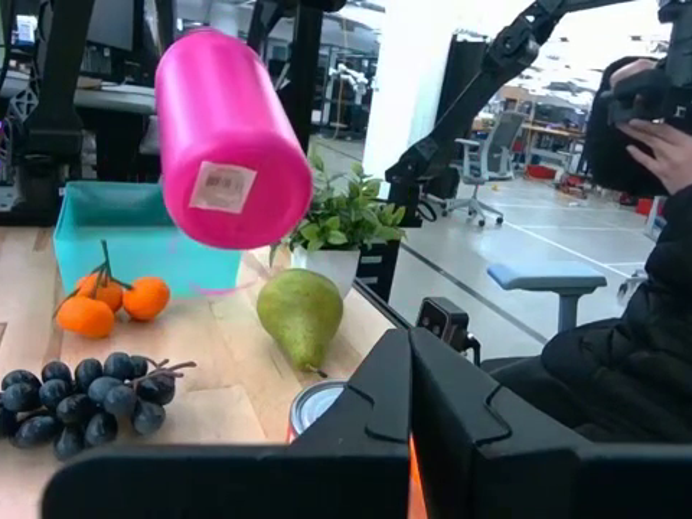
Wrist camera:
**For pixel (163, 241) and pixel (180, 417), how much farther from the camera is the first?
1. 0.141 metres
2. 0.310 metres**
1. 0.141 metres

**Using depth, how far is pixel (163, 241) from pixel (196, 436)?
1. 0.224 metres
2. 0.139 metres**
1. 0.224 metres

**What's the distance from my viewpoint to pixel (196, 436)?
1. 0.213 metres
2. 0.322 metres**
2. 0.322 metres

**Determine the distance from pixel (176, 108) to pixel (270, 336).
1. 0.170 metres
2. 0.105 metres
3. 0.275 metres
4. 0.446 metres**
3. 0.275 metres

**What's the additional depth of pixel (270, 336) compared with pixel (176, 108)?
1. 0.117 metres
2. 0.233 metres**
2. 0.233 metres

